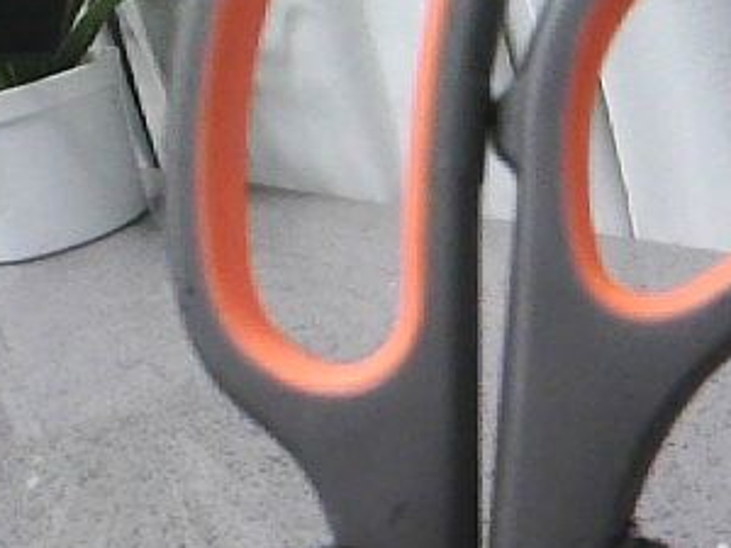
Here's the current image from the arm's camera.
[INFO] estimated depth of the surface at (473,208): 10.6cm.
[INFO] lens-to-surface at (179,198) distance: 11.3cm.
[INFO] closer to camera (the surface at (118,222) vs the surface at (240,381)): The surface at (240,381).
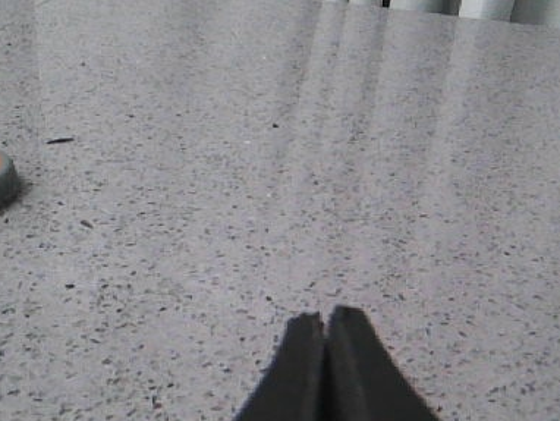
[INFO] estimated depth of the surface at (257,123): 36.6cm.
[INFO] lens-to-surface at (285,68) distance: 44.4cm.
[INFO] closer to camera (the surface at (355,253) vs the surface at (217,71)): The surface at (355,253).
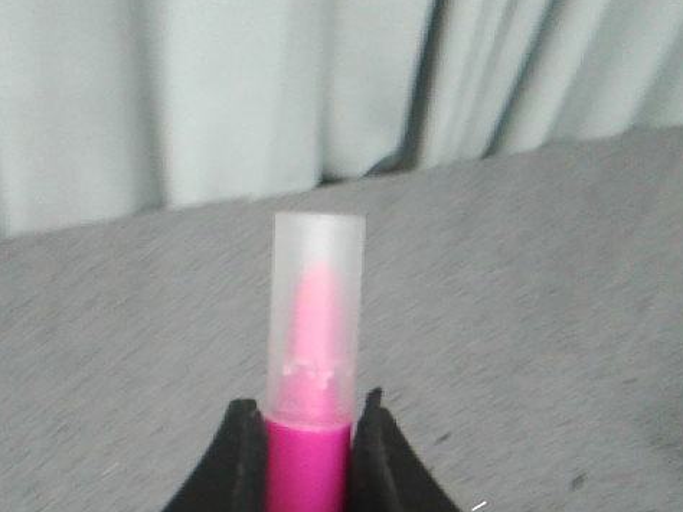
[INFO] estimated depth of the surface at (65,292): 44.9cm.
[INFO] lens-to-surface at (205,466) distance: 8.9cm.
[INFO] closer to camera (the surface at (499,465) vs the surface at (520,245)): The surface at (499,465).
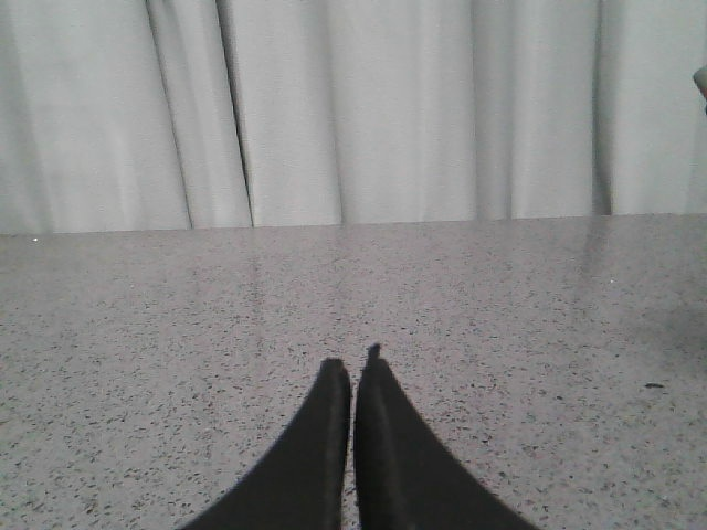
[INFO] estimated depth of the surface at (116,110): 57.9cm.
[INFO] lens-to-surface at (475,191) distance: 63.0cm.
